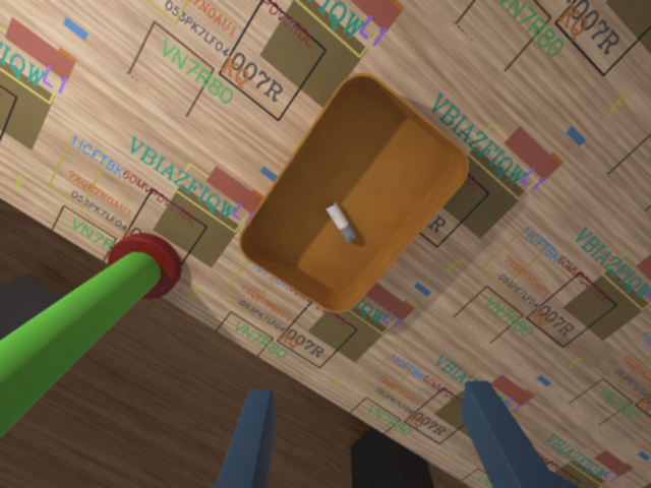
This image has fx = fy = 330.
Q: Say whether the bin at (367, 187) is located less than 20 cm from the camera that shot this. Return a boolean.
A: false
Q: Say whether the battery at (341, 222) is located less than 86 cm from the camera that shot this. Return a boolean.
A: true
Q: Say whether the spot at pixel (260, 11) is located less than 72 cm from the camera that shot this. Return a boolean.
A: true
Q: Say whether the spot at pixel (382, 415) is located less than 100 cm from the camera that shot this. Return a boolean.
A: true
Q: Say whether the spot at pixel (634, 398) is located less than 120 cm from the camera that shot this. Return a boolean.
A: true
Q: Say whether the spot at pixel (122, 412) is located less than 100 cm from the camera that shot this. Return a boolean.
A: false
